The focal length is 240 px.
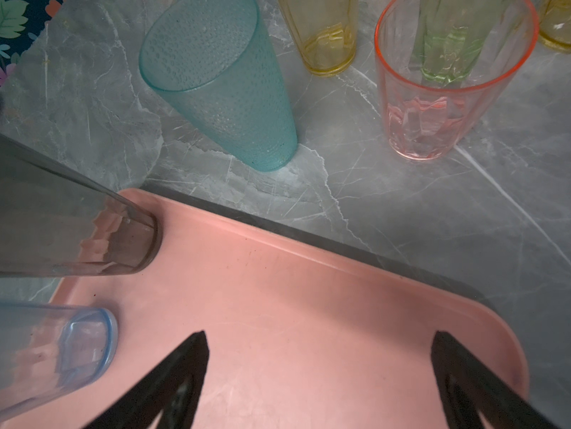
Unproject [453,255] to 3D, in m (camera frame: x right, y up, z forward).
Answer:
(0.127, -0.029, 0.168)

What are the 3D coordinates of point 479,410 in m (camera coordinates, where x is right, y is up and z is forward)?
(0.055, -0.052, 0.063)

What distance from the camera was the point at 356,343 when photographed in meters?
0.173

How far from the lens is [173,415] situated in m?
0.086

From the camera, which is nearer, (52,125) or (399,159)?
(399,159)

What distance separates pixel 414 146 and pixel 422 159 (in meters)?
0.027

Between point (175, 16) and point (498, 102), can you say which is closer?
point (175, 16)

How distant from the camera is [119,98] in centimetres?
35.4

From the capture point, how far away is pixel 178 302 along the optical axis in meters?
0.233

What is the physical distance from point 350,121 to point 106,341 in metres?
0.288

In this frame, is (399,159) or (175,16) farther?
(399,159)

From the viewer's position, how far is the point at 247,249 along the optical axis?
8.80 inches

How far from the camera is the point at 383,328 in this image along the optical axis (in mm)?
169

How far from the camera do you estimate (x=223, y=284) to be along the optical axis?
222mm

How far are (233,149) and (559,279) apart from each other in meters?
0.250

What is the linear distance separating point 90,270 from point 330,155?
216mm

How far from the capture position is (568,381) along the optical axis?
0.128m
